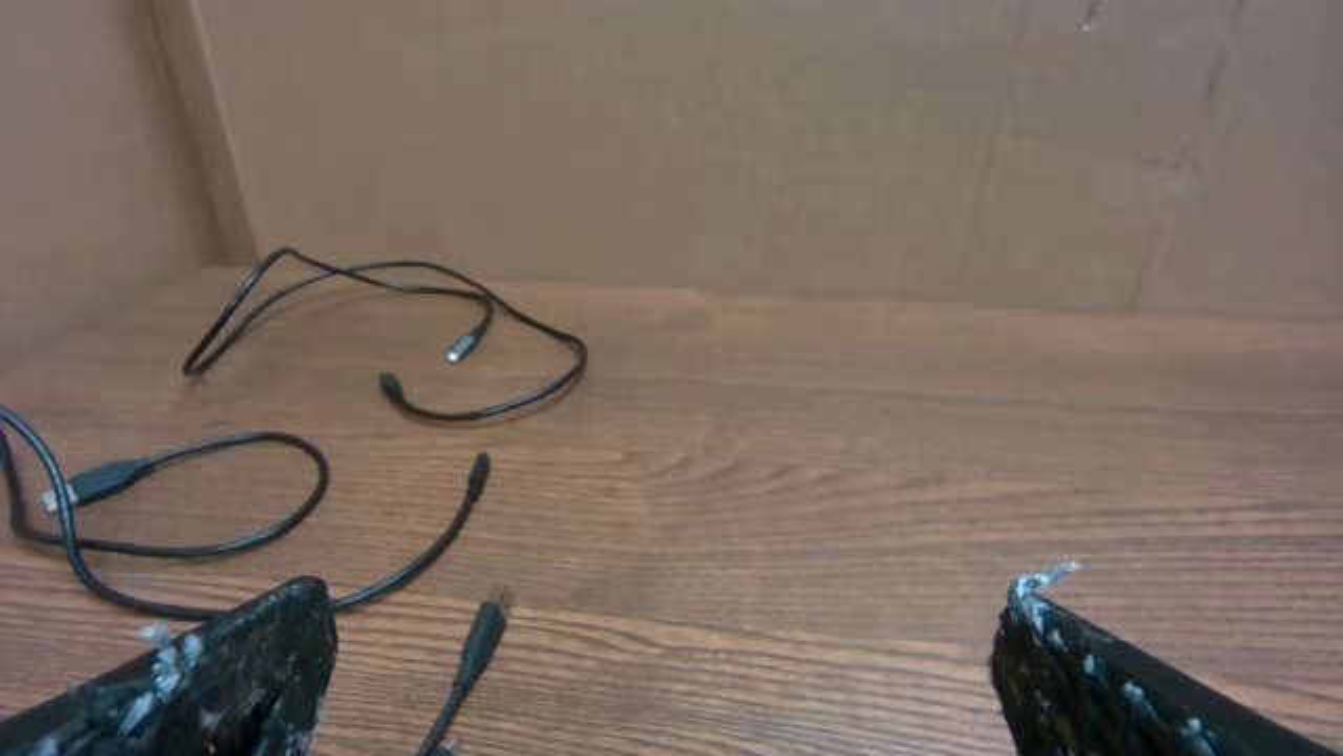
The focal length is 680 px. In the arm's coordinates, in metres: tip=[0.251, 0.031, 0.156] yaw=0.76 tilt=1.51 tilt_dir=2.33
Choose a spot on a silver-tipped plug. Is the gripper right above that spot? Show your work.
Silver-tipped plug: pixel (466, 345)
Going straight down, the gripper lands: below the picture
Gap right in the picture ≈ -0.154 m
Gap up in the picture ≈ 0.391 m
Picture right, in the arm's axes = (cos(yaw), sin(yaw)) = (cos(0.76), sin(0.76)) = (0.725, 0.689)
Picture up, in the arm's axes = (-sin(yaw), cos(yaw)) = (-0.689, 0.725)
Move = gap right * picture right + gap up * picture up = -0.154 * (0.725, 0.689) + 0.391 * (-0.689, 0.725) = (-0.381, 0.177) m
Goal = tip + move = (0.251, 0.031) + (-0.381, 0.177) = (-0.130, 0.208) m
Length of the move = sqrt((-0.381)^2 + 0.177^2) = 0.420 m
Lined up (within 0.02 m)? 0.420 >= 0.02, so no
